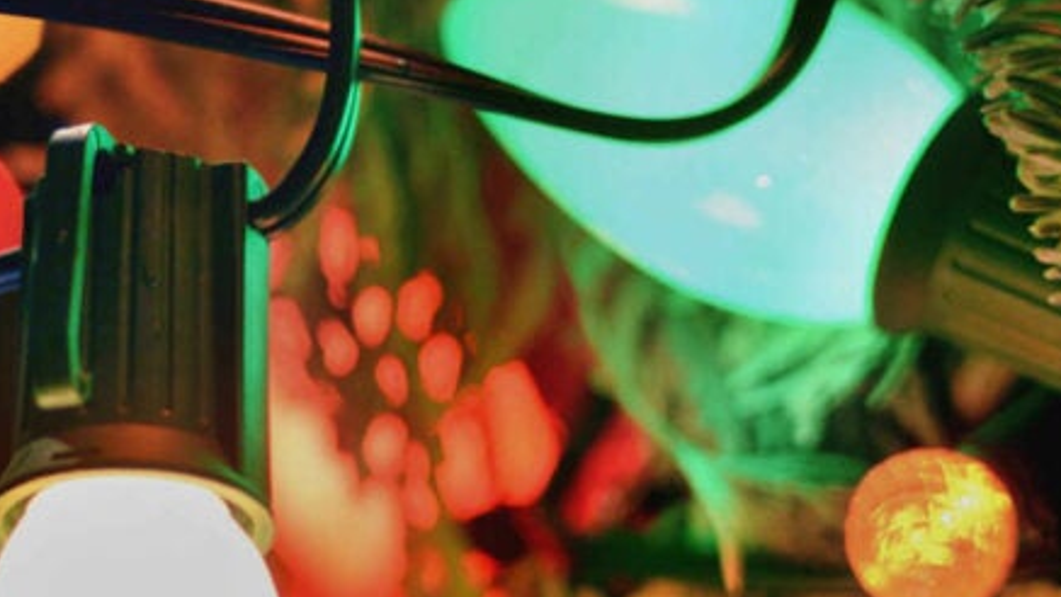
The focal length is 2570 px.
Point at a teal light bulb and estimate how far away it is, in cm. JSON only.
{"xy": [732, 180], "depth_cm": 25.4}
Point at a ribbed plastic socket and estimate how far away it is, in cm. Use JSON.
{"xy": [142, 328], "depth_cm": 19.7}
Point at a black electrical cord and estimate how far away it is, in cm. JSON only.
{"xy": [154, 25], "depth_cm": 20.2}
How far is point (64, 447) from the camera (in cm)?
19.6
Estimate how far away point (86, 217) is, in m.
0.199
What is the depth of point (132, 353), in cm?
19.6
